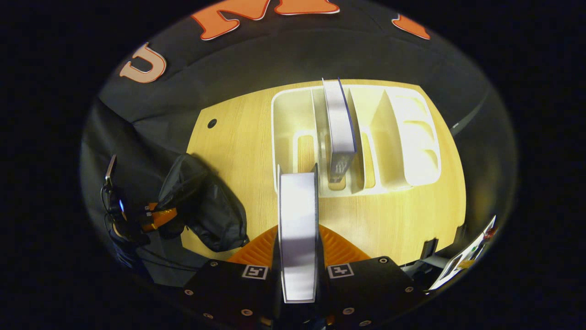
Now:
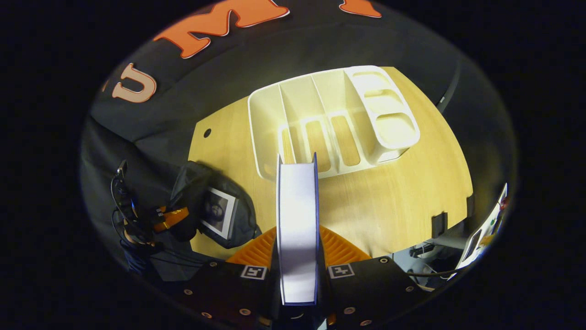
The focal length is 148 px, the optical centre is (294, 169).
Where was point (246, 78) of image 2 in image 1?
[267, 71]
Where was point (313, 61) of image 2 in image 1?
[344, 66]
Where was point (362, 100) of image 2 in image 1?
[398, 125]
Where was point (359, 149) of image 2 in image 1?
[376, 172]
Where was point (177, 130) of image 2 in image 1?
[179, 115]
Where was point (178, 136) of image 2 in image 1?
[179, 122]
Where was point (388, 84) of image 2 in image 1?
[425, 114]
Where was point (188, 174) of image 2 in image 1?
[183, 169]
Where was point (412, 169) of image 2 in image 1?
[419, 198]
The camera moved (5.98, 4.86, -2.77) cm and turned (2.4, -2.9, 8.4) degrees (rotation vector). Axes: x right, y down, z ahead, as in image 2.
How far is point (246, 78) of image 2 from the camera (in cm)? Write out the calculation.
In image 1: (267, 71)
Lens distortion: too large to triangulate
Depth by eye ≈ 46.4 cm
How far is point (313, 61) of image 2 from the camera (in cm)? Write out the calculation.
In image 1: (344, 66)
Lens distortion: too large to triangulate
Depth by eye ≈ 41.1 cm
